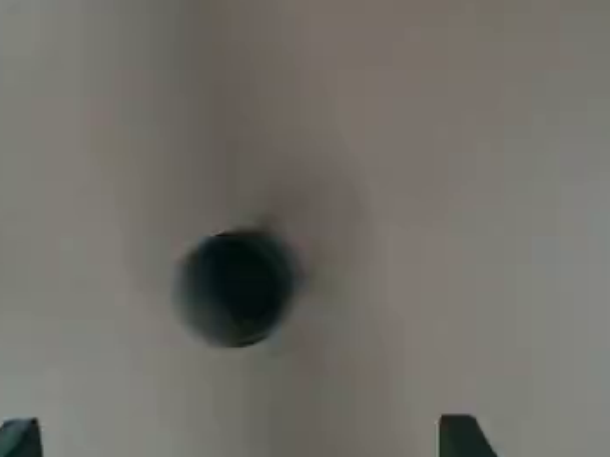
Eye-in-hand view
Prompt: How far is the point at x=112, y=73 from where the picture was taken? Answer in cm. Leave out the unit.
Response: 62.8

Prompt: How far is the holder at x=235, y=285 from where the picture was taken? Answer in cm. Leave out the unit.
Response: 60.7

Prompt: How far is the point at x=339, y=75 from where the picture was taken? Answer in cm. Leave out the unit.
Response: 60.9

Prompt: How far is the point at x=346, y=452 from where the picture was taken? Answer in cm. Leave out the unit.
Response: 62.1

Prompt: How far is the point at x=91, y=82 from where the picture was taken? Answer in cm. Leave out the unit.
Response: 63.0

